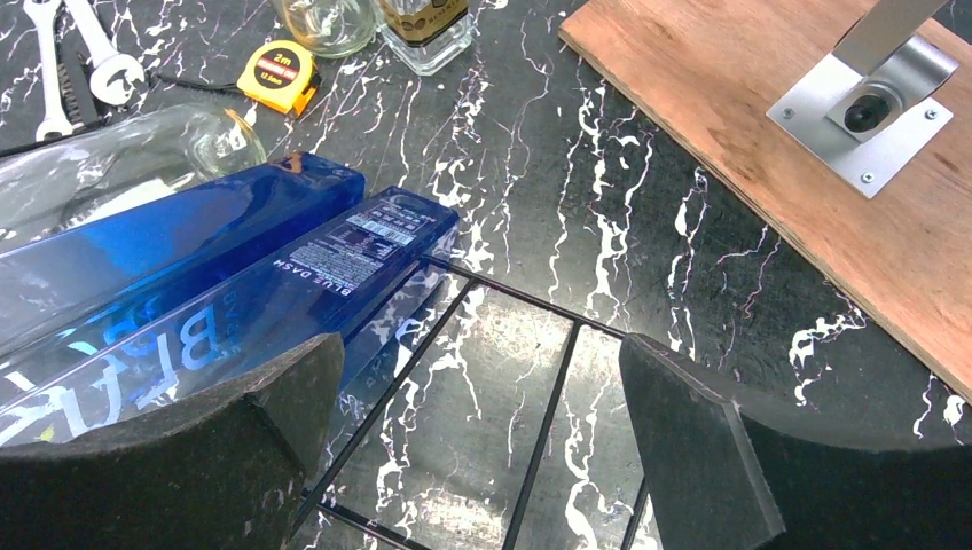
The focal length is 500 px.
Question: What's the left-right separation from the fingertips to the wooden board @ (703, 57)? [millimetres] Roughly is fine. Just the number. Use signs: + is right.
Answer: 182

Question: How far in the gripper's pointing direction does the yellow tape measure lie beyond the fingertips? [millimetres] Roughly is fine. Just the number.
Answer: 310

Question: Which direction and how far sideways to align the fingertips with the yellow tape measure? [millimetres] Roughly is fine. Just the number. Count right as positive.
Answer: -167

